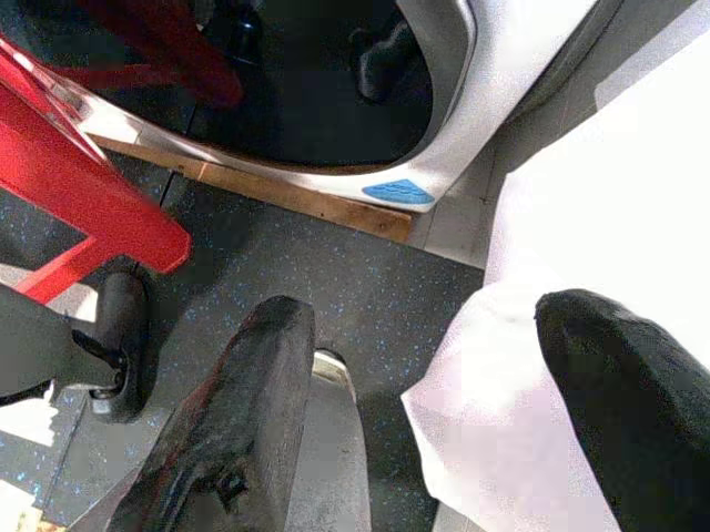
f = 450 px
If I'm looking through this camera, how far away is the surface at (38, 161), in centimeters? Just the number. 38.4
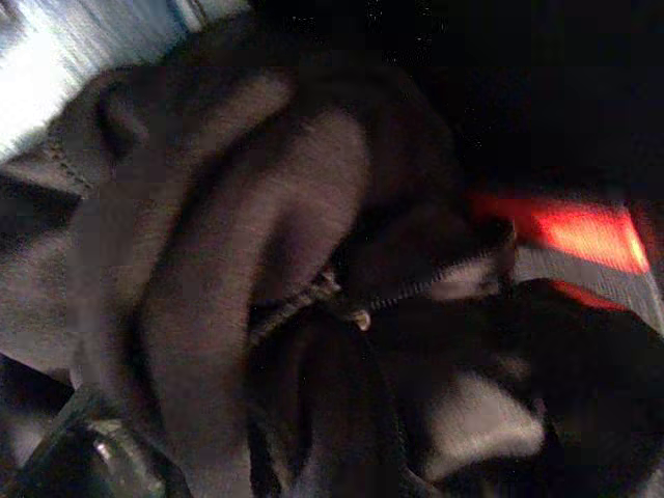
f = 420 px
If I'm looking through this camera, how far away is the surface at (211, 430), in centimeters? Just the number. 6.0
